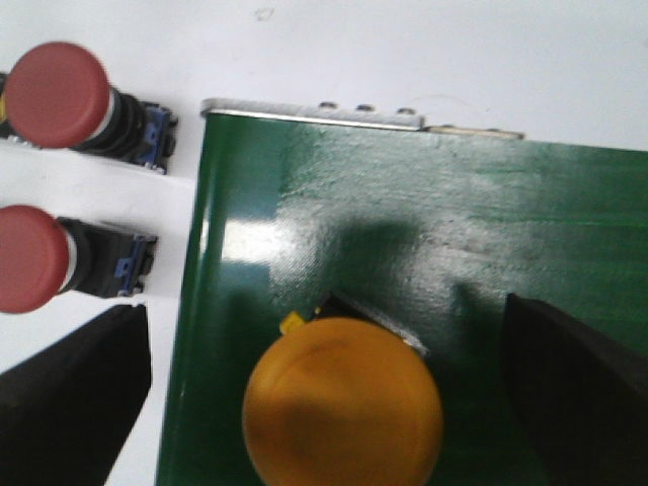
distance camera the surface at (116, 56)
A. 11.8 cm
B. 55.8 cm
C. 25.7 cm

C

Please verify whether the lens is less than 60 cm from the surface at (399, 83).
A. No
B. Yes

B

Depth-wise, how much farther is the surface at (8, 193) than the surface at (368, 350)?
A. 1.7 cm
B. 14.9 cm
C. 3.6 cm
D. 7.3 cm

B

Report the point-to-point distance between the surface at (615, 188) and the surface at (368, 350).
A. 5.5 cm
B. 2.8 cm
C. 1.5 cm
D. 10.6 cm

D

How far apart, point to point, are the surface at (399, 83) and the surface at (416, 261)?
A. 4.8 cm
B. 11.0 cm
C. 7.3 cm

B

